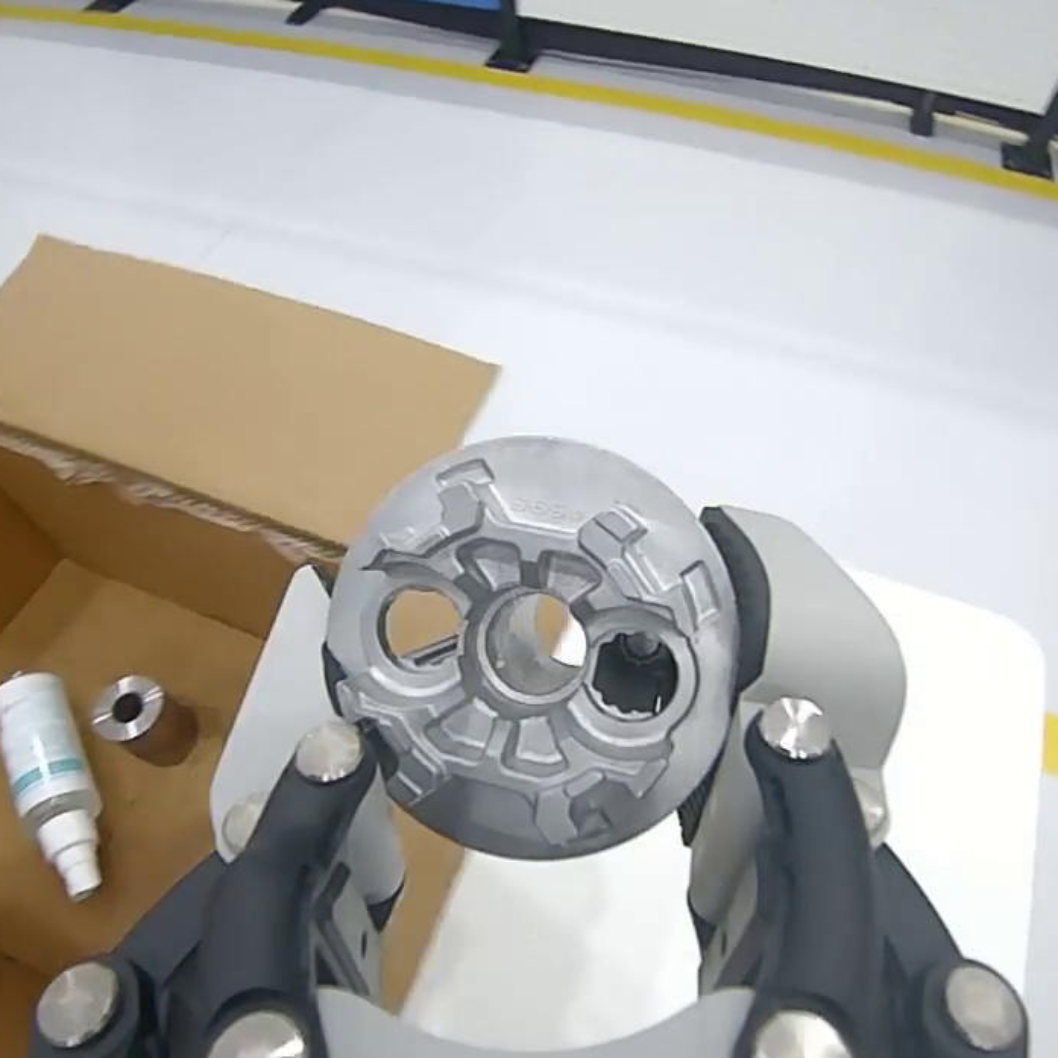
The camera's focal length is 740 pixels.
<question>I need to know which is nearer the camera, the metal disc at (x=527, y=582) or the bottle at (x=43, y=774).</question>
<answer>metal disc</answer>
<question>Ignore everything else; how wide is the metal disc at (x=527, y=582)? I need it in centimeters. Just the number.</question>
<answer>5.7</answer>
